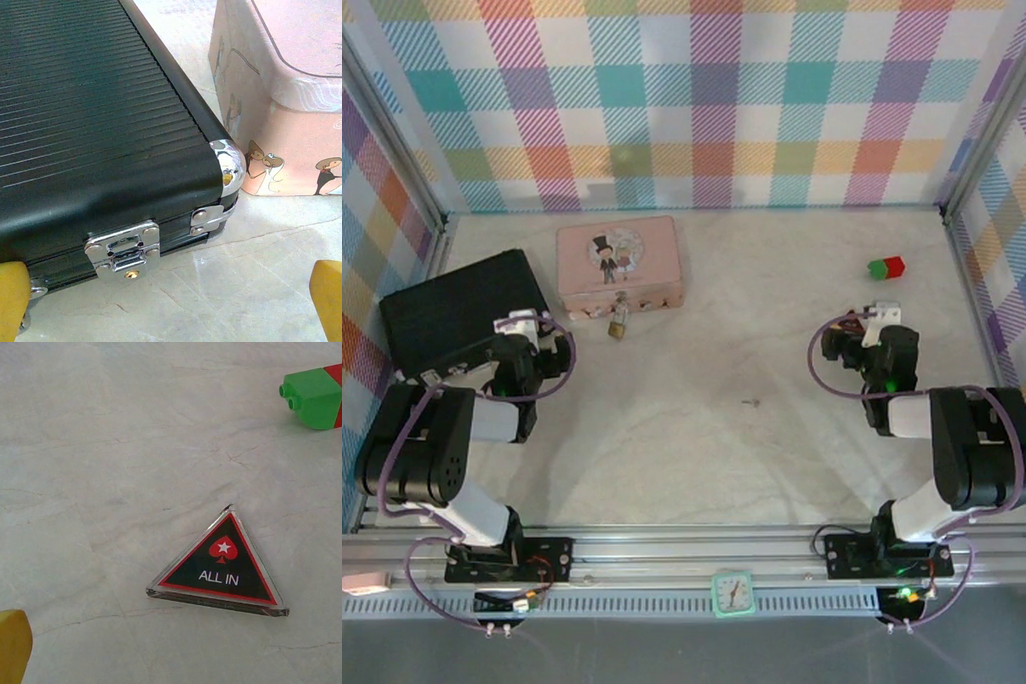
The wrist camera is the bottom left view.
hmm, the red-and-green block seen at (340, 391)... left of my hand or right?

right

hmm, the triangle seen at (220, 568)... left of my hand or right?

right

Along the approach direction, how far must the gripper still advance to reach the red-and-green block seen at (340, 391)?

16.2cm

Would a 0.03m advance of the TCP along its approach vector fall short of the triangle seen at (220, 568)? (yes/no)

yes

